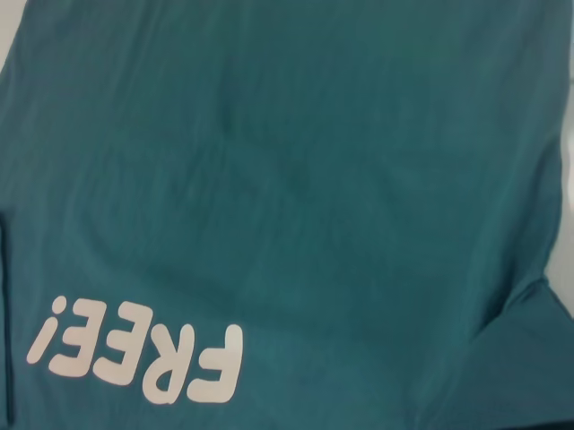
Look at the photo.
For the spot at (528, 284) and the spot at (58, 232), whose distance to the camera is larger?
spot at (58, 232)
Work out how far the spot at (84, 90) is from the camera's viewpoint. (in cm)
49.6
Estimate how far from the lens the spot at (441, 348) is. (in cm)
28.8
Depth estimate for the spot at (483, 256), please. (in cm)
29.4
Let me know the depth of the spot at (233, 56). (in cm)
44.1
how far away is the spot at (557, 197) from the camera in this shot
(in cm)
29.7
